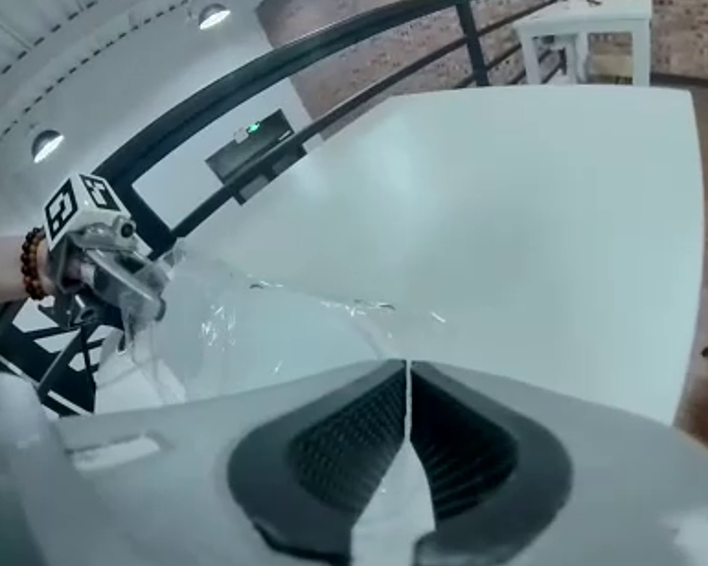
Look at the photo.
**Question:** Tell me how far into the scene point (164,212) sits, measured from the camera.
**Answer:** 4.829 metres.

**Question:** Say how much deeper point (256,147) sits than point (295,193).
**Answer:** 4.872 metres.

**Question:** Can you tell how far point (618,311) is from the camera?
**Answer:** 0.122 metres.

